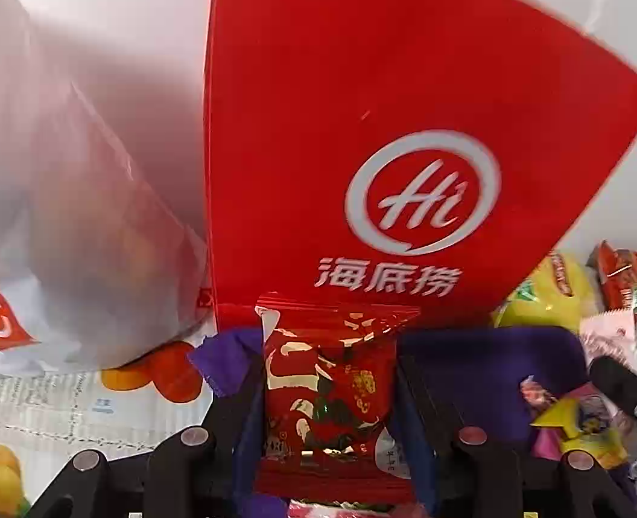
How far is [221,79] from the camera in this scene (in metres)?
0.129

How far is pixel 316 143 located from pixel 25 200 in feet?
0.420

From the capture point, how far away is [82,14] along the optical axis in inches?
6.85

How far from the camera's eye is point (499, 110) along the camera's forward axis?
0.145m

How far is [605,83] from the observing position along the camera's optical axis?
125mm

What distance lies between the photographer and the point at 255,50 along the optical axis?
12.2 cm

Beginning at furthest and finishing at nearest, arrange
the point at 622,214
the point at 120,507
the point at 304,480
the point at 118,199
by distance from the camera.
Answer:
the point at 622,214, the point at 118,199, the point at 304,480, the point at 120,507

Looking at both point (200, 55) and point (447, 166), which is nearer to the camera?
point (447, 166)

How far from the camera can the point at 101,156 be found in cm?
17.0

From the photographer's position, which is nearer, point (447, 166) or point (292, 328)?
point (292, 328)

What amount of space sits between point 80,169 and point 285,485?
163mm

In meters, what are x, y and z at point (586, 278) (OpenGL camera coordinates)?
(0.317, -0.021, -0.358)

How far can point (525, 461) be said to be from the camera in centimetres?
6.7

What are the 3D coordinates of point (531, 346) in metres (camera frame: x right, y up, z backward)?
(0.194, -0.079, -0.293)

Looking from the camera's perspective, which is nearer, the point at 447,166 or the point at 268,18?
the point at 268,18

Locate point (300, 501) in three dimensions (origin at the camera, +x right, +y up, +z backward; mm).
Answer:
(-12, -137, -179)

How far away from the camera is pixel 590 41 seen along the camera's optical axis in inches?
4.38

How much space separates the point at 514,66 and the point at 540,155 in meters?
0.055

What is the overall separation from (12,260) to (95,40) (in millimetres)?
168

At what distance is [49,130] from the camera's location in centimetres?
12.5

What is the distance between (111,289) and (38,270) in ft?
0.174

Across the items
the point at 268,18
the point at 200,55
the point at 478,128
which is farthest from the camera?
the point at 200,55

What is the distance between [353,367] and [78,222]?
0.466 ft
